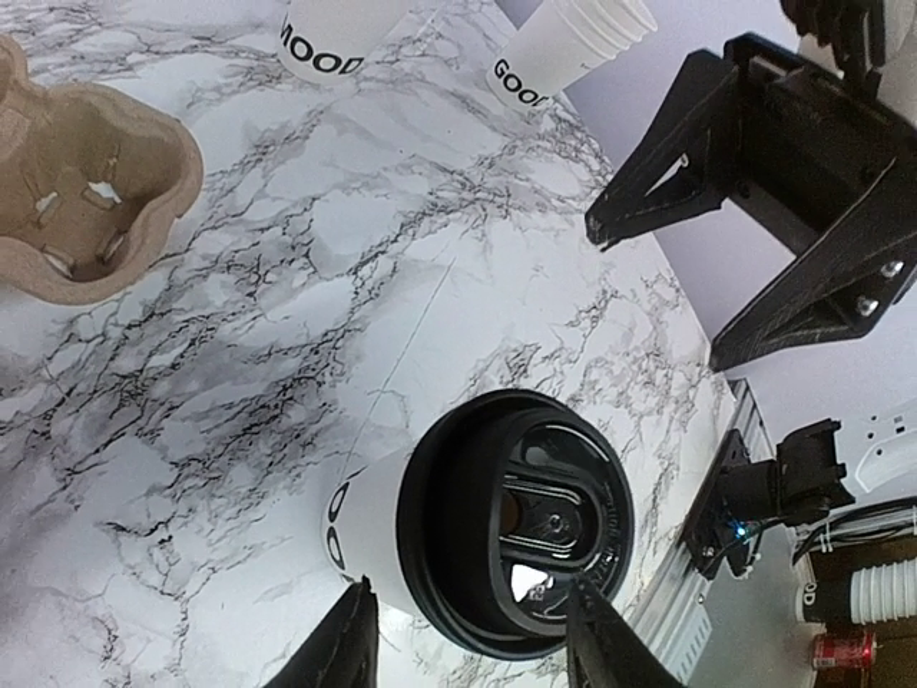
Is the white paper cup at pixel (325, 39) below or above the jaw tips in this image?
above
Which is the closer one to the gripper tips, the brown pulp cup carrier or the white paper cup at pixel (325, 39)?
brown pulp cup carrier
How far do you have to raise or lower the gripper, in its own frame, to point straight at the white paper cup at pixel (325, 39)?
6.4 inches up
